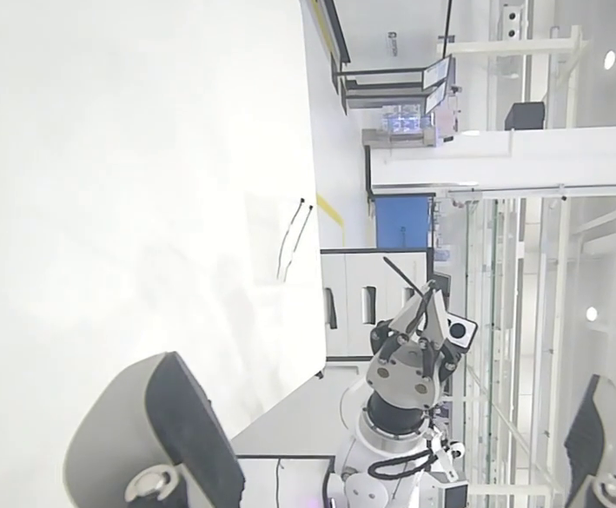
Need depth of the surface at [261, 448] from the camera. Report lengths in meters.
around 1.275 m
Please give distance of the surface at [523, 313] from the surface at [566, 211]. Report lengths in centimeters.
around 115.4 cm
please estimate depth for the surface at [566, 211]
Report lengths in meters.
around 3.581 m
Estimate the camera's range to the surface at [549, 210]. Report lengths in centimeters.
around 380.2 cm
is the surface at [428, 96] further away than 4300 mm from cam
nope
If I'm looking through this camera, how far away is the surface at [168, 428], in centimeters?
around 8.9 cm
